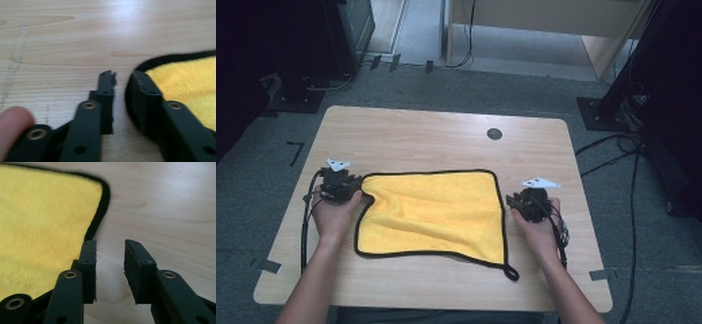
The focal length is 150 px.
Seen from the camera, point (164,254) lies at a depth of 13.7 cm.
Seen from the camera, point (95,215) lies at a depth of 16.2 cm.
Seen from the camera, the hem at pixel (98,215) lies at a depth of 16.2 cm.
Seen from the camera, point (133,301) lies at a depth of 11.9 cm.
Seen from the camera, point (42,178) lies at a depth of 19.7 cm.
